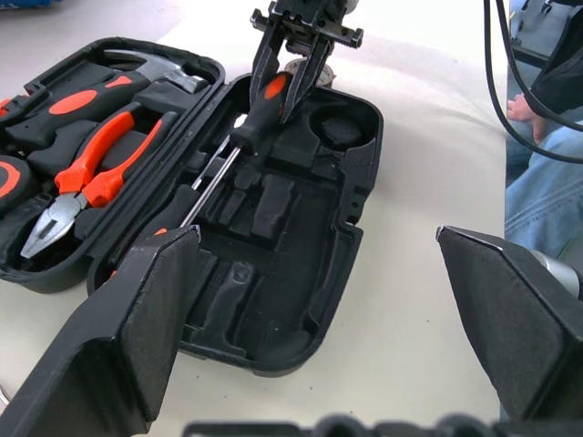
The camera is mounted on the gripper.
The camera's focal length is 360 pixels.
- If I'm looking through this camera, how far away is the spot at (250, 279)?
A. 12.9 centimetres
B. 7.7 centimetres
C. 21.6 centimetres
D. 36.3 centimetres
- C
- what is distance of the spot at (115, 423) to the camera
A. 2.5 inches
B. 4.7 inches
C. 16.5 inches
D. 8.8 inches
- A
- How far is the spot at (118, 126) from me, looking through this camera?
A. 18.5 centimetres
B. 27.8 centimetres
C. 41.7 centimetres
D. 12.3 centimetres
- B
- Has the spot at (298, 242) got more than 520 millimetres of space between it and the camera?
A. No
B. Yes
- A
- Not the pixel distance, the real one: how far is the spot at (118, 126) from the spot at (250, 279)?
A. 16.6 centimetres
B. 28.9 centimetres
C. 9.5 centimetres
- A
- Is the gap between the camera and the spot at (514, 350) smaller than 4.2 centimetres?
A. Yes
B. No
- B
